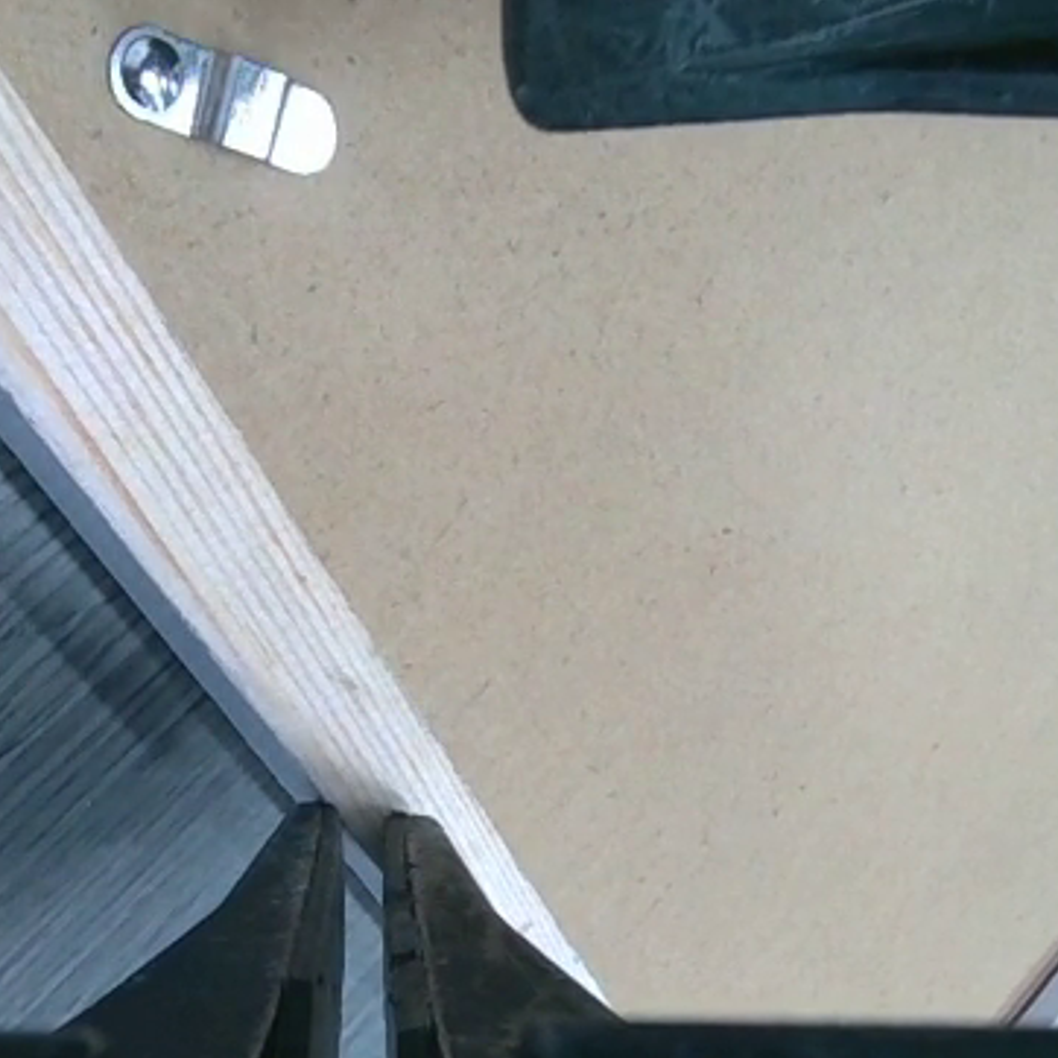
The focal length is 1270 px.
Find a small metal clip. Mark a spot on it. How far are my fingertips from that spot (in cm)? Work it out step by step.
Where the fingertips would meet: at (355, 829), depth ≈ 14.9 cm
Small metal clip: at (200, 92), depth ≈ 11.4 cm
Forward = object depth - fingertip depth = 11.4 - 14.9 = -3.5 cm
Right of the fingertips ≈ -1.4 cm
Down from the fingertips ≈ -7.1 cm
Distance = √(forward² + right² + down²) = √((-3.5)² + (-1.4)² + (-7.1)²) = 8.0 cm
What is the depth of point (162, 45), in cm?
11.1
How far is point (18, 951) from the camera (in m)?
0.15
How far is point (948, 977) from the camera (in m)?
0.29
